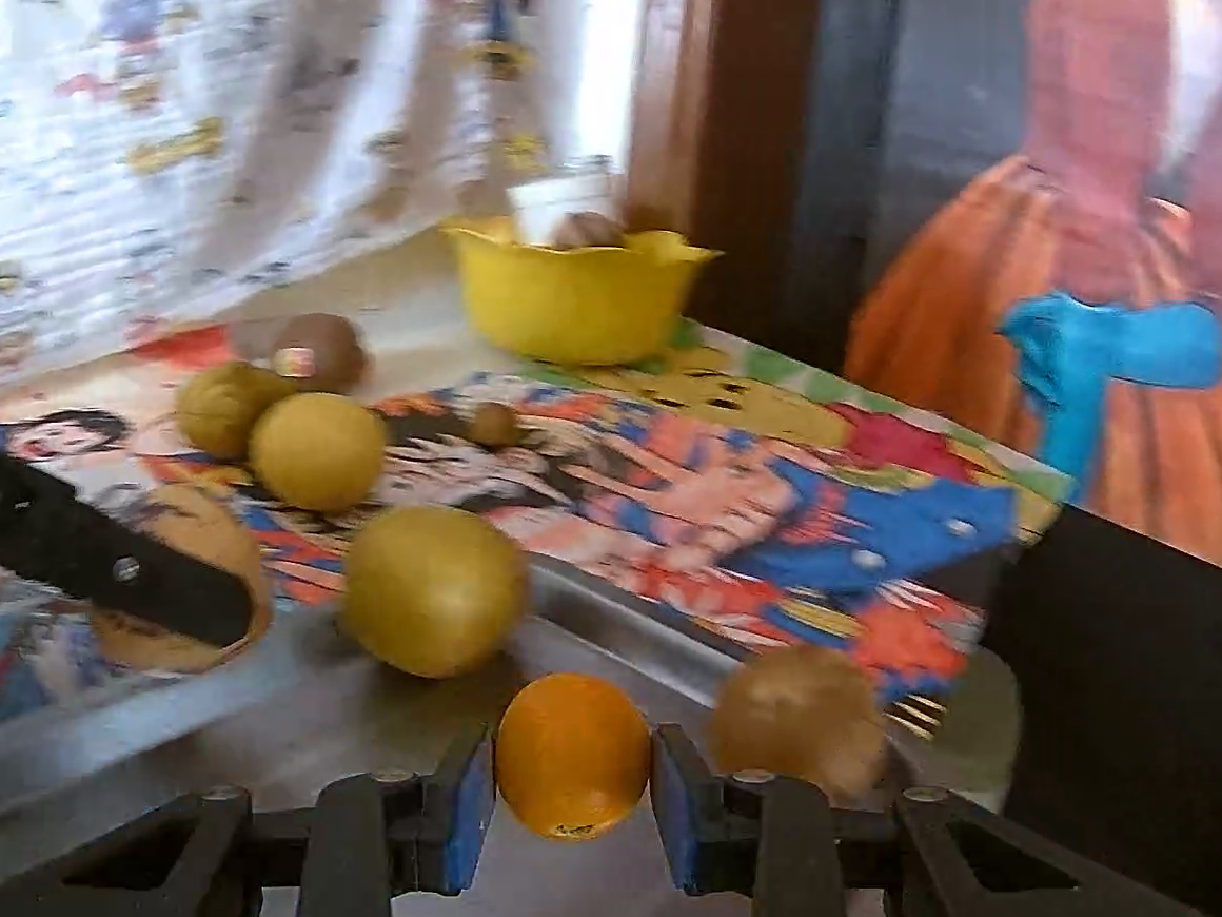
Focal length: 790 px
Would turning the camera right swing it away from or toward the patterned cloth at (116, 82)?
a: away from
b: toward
a
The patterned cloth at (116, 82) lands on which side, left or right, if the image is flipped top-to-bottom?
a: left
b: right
a
